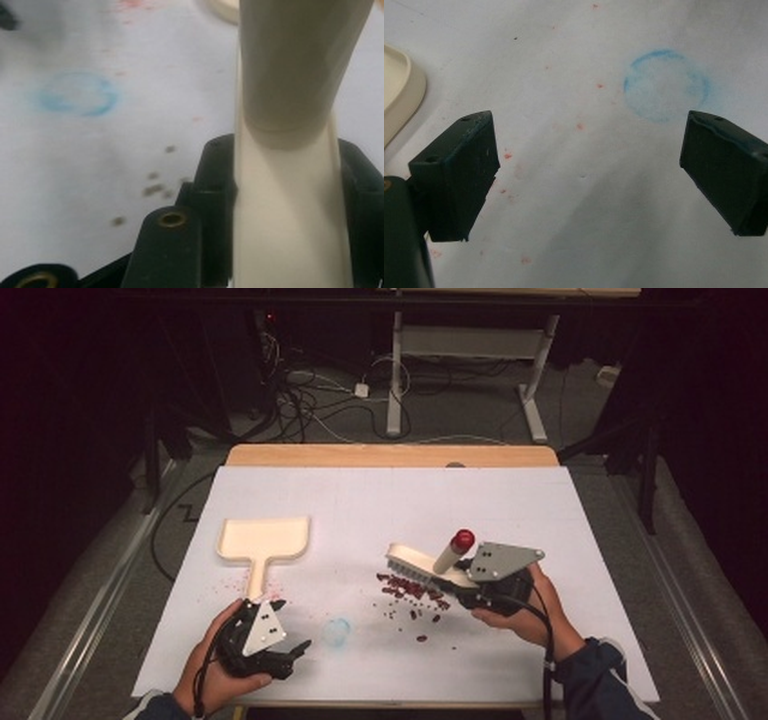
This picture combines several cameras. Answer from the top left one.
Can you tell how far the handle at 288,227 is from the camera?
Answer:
7.9cm
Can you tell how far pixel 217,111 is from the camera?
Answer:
28.0cm
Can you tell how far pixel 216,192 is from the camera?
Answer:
8.0cm
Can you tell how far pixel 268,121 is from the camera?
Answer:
9.3cm
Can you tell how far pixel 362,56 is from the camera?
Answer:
36.1cm
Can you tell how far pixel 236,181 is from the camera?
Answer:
8.9cm
